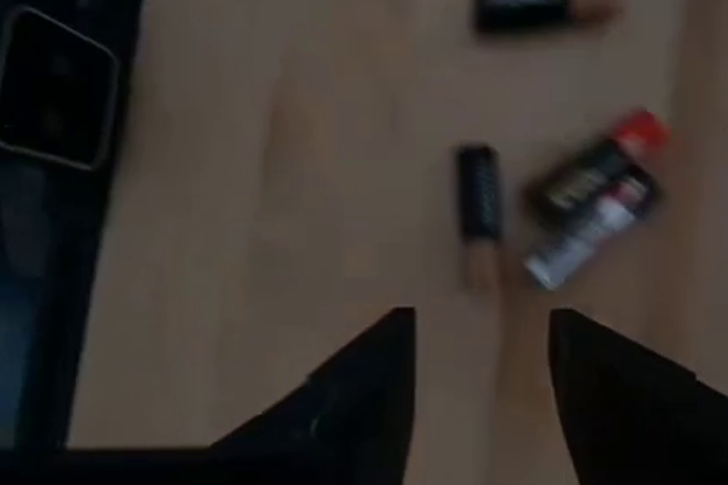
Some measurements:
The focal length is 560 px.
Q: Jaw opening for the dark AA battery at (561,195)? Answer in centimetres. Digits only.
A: 1.5
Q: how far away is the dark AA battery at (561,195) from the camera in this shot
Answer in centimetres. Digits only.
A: 17.9
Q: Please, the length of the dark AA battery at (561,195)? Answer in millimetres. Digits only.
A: 51
